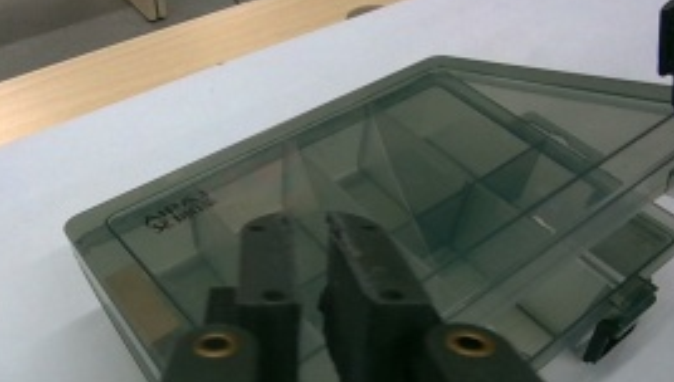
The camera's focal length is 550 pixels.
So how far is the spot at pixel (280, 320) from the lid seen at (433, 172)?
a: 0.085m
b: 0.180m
b
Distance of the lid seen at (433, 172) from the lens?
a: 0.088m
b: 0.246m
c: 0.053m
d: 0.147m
b
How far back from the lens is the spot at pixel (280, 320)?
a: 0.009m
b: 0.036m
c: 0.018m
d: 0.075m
d
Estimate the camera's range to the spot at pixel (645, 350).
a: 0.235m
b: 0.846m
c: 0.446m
a
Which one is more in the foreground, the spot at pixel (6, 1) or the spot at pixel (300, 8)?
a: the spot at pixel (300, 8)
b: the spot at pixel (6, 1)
a
